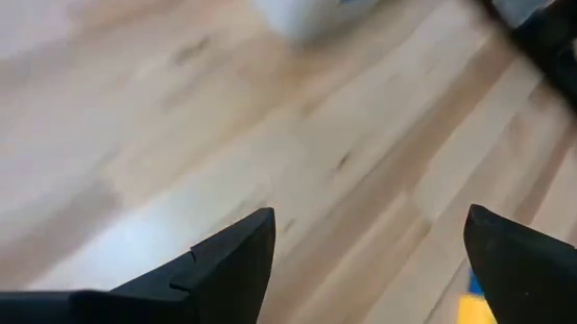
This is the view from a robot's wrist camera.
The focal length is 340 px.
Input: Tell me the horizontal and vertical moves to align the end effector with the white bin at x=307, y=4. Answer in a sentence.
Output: Jog 0.034 meters left and 0.084 meters up.
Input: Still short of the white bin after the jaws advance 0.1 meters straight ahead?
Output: Yes
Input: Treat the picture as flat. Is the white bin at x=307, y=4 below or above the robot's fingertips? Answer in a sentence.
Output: In the picture, the white bin at x=307, y=4 is above the robot's fingertips.
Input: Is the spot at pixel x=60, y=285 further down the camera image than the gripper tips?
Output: Yes.
